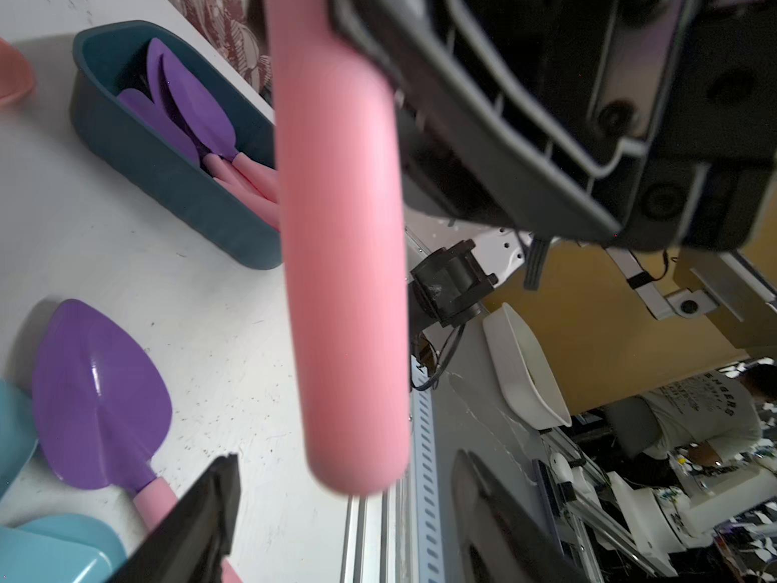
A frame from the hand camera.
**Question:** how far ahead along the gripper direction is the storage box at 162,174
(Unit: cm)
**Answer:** 22.6

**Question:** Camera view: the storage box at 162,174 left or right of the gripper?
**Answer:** left

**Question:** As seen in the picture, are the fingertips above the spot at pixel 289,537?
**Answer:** yes

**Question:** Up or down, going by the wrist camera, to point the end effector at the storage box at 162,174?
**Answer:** up

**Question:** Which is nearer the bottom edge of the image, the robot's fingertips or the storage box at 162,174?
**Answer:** the robot's fingertips

